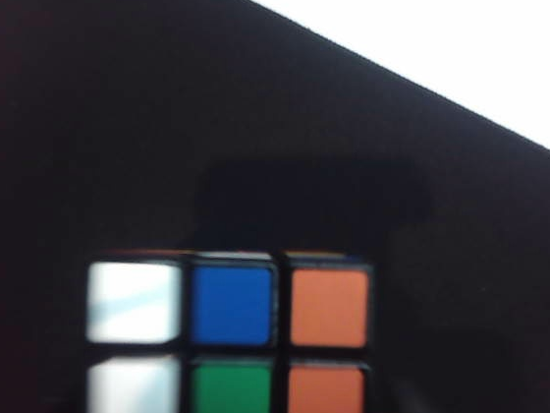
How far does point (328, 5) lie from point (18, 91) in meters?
0.127

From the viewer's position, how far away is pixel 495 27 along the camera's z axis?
0.574 ft

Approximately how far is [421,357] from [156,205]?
0.357 feet

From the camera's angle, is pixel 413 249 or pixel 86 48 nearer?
pixel 413 249

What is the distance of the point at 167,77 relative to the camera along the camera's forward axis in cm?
17.6

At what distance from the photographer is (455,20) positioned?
0.176 m

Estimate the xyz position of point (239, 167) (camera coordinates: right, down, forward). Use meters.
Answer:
(-0.013, -0.015, 0.168)

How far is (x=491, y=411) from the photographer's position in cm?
14.8

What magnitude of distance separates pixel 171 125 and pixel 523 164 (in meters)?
0.131

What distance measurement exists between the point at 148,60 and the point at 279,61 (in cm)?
5.1

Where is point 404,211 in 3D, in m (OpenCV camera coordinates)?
(0.047, 0.002, 0.161)

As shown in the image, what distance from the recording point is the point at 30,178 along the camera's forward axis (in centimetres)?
17.1

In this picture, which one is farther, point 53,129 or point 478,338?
point 53,129

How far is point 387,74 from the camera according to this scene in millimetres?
172

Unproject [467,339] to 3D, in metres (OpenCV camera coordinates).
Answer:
(0.066, 0.046, 0.153)

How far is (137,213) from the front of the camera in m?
0.167

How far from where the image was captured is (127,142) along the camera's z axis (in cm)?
17.2

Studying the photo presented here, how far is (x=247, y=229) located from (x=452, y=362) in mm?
84

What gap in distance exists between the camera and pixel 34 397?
157 millimetres

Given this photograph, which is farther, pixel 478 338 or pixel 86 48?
pixel 86 48

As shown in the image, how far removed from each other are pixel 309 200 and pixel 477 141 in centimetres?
6.6
